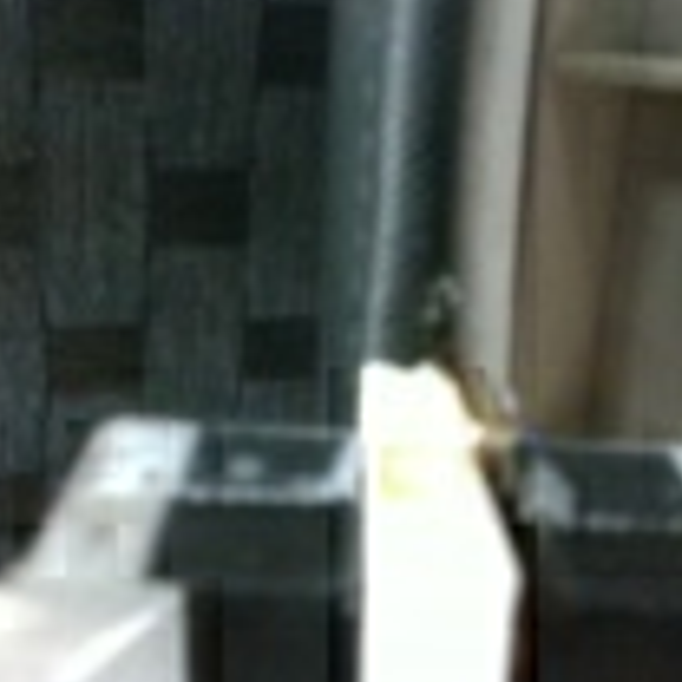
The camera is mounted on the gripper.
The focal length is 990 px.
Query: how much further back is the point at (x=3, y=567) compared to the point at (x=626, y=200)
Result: approx. 5.8 centimeters
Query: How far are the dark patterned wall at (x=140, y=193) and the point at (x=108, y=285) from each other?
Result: approx. 3.7 centimeters
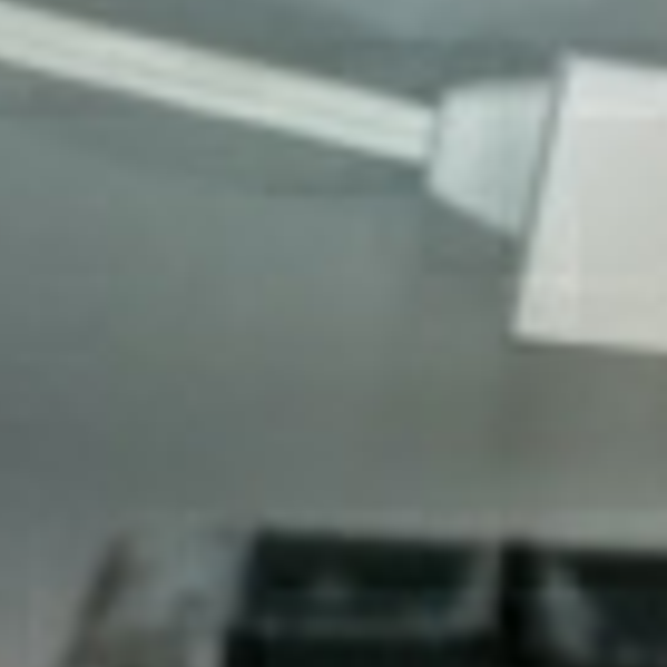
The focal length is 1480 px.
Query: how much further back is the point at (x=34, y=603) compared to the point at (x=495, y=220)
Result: approx. 3.2 centimeters
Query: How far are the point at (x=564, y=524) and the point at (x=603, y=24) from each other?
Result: approx. 6.5 centimeters
